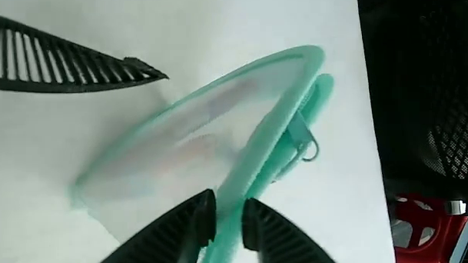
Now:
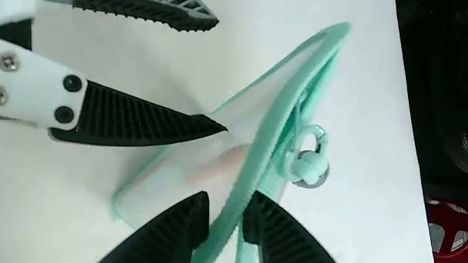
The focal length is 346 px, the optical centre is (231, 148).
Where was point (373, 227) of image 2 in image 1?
[300, 219]
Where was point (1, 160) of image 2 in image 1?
out of view
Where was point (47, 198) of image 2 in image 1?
out of view
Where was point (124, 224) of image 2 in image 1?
[62, 229]
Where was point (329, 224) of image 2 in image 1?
hidden
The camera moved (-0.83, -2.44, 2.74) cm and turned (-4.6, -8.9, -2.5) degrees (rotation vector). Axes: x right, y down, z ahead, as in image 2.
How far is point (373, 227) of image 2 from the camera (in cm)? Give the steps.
Match in image 1: (300, 219)
Lens distortion: small
Corrected for the turn = (300, 219) rotated by (4.6, 8.9, 2.5) degrees = (354, 197)
Parallax in y = 197 - 227 = -30 px
Pixels from centre = 197 - 148 = 49 px
Depth = (focal length * move down - pixels from centre * move ahead) / parallax = (346 * (-2.44) - 49 * 2.74) / (-30) = (-844.24 - 134.26) / (-30) = -978.5 / (-30) = 32.6 cm
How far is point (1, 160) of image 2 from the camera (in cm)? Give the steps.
Match in image 1: out of view, so can't triangulate
Depth: about 25.3 cm
